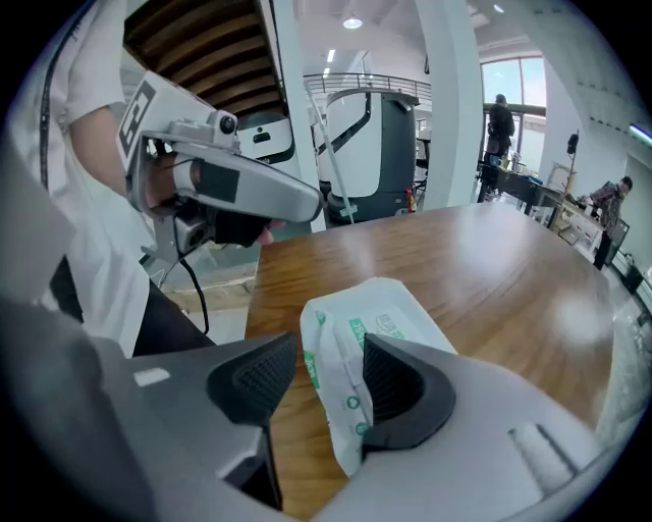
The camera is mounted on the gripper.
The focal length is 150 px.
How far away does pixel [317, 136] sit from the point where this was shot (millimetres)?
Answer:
Approximately 1598 millimetres
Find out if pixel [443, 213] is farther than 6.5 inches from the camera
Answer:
Yep
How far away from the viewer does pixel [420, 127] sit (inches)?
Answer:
Approximately 155.6 inches
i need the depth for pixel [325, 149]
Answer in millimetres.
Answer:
Approximately 1572 millimetres
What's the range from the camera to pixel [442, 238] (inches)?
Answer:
Approximately 11.8 inches
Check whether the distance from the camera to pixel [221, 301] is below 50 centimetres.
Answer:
Nope
